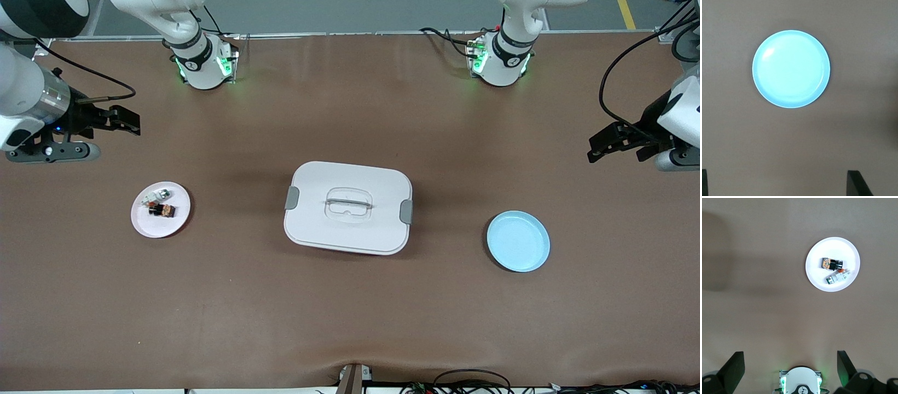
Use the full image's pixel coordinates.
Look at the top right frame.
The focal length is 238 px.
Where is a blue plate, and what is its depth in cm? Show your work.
Position in the image: (791, 69)
Opposite edges: (752, 65), (830, 73)
Size in pixels = sqrt((830 - 752)^2 + (73 - 65)^2) = 78 px
Actual size ≈ 18.6 cm
Distance from the camera = focal length * actual size / size in pixels = 238 * 18.6 / 78 = 56.8 cm
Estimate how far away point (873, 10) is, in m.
0.56
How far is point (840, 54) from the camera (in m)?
0.58
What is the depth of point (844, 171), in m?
0.62
